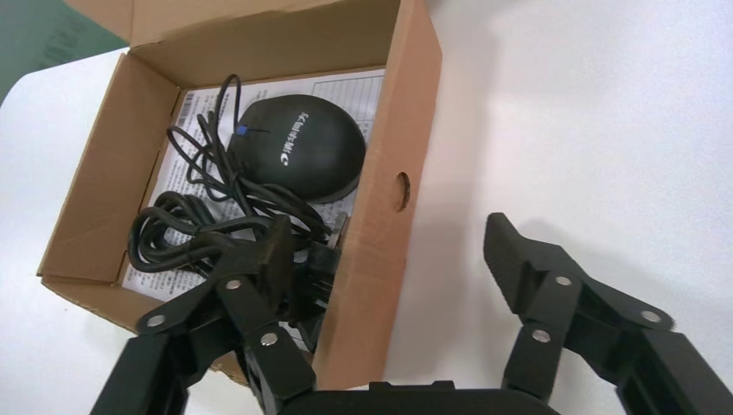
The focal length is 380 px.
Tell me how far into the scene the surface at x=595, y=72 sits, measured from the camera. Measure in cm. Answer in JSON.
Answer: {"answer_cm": 16.9}
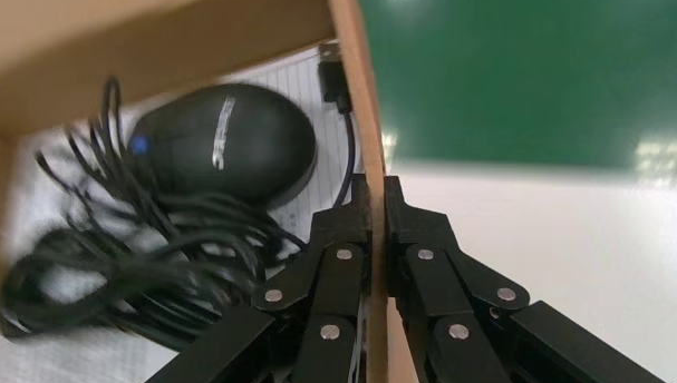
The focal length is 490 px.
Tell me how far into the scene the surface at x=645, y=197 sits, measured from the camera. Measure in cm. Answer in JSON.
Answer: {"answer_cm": 26.5}
